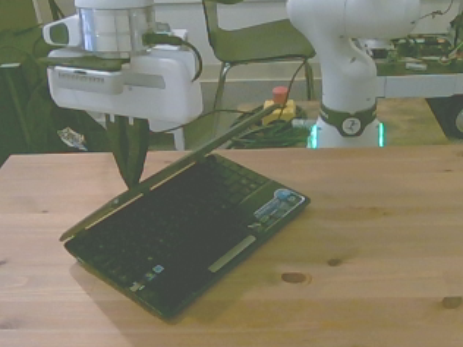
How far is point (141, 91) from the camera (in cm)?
65.4
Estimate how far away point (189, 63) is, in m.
0.632
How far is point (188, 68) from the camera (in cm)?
63.5
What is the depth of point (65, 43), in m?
0.653
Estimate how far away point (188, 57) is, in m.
0.630
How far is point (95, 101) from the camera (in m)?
0.686
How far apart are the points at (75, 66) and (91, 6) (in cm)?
8.8
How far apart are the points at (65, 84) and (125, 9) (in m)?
0.140
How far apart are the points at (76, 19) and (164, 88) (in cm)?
12.0
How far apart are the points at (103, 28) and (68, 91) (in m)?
0.118
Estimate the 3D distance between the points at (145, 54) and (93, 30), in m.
0.061
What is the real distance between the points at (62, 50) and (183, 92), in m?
0.160
